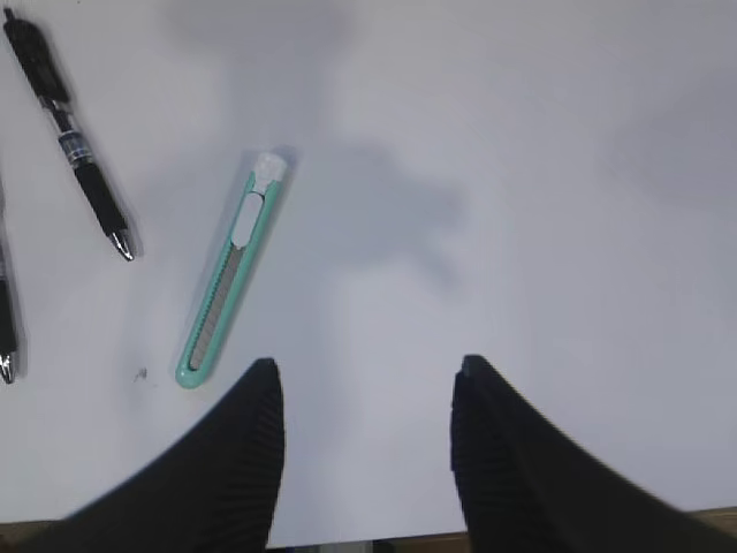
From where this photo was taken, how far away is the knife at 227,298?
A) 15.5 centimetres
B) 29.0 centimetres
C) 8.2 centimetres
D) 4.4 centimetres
B)
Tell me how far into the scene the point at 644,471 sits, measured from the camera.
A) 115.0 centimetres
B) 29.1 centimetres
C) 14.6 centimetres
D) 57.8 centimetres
B)
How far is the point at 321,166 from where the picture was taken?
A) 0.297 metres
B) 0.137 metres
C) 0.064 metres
A)
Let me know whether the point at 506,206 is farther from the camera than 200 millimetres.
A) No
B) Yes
B)
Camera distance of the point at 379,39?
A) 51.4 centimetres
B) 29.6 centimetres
B)
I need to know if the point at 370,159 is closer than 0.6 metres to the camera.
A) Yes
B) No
A)
